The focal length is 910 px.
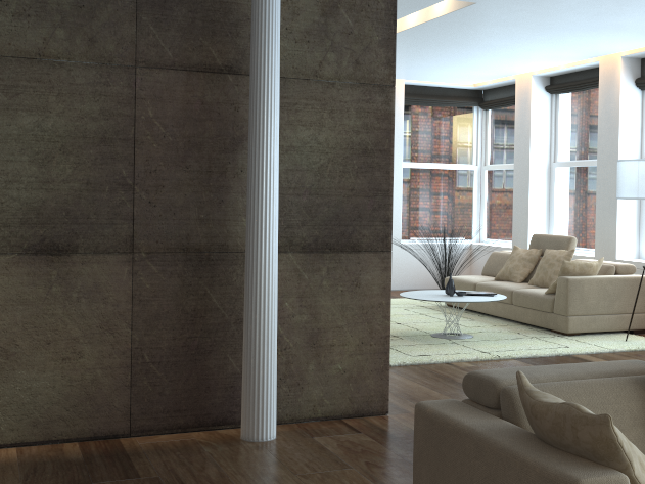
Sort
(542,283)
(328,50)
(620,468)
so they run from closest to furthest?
1. (620,468)
2. (328,50)
3. (542,283)

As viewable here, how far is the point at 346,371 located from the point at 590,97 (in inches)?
281

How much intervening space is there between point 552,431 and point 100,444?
296cm

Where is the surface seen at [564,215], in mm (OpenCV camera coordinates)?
(3181, -347, 11719)

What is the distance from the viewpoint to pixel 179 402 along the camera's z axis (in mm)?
5118

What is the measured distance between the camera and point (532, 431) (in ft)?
9.83

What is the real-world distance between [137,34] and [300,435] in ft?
7.75

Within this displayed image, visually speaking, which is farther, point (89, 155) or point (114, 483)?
point (89, 155)

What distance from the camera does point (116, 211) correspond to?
494cm

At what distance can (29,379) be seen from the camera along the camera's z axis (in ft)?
15.9

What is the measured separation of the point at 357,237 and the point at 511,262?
5.32 meters

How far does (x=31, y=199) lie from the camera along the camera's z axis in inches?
189

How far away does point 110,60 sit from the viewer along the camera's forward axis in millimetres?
4890

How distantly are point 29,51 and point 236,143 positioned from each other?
1.18 m

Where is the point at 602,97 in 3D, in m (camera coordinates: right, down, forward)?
(3.29, -1.70, 10.43)

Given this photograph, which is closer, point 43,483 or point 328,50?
point 43,483

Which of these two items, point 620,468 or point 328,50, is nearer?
point 620,468

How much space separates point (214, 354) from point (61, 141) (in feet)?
4.66

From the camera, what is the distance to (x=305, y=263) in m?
5.33

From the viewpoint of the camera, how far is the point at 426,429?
3.20 metres

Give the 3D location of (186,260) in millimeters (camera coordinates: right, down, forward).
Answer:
(-748, 100, 5085)

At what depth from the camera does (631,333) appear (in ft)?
29.6

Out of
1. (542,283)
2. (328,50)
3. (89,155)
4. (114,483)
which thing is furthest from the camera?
(542,283)
